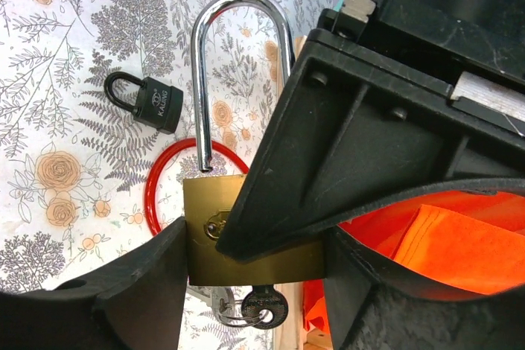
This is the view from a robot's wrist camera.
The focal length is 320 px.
Question: Rejecting the object shown higher in the frame, which of the brass padlock at (210, 261) or the chrome shackle would be chosen?
A. the chrome shackle B. the brass padlock
Answer: B. the brass padlock

Question: Should a centred tool travel towards or away from the left side of the frame to grab the small black padlock at (150, 100)?
A. towards B. away from
Answer: A. towards

Question: Which way could the small black padlock at (150, 100) slide in the image and risk hitting the black-headed key at (263, 305), left or right?
A. right B. left
Answer: A. right

Question: Pulled directly away from the camera, would the small black padlock at (150, 100) lead the way ahead of the black-headed key at (263, 305)?
A. no B. yes
Answer: B. yes

